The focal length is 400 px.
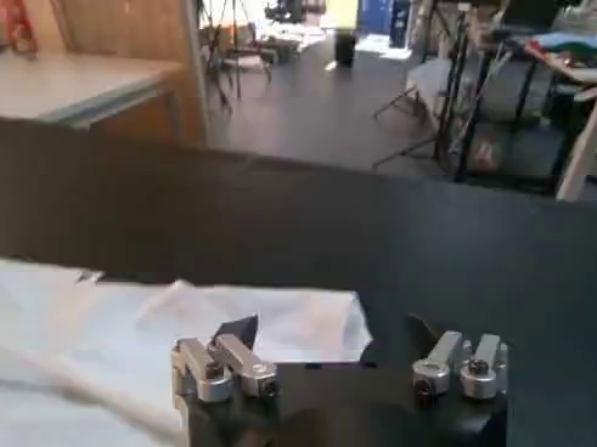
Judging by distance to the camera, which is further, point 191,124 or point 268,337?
point 191,124

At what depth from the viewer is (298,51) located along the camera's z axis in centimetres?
553.8

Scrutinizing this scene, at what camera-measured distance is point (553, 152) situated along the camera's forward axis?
9.407ft

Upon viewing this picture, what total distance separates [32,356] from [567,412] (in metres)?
0.398

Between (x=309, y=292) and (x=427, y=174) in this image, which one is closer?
(x=309, y=292)

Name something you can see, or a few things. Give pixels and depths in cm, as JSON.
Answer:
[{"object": "rumpled cloth", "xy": [105, 340], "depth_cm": 31.0}]

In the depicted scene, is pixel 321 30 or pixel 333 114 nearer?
pixel 333 114

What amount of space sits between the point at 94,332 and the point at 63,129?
585 millimetres

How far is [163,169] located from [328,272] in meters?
0.344

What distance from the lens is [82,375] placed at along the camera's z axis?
0.935 feet

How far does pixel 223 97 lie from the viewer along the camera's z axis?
144.09 inches

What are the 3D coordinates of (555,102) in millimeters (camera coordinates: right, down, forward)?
(2335, -1099, 3499)

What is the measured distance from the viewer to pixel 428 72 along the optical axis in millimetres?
3132

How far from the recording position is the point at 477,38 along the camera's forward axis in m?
2.116

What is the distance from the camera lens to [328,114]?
137.93 inches

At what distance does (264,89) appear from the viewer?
4173mm

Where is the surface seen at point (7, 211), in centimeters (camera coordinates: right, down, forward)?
(-36.9, -1.4, 51.4)

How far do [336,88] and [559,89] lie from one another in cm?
211.8
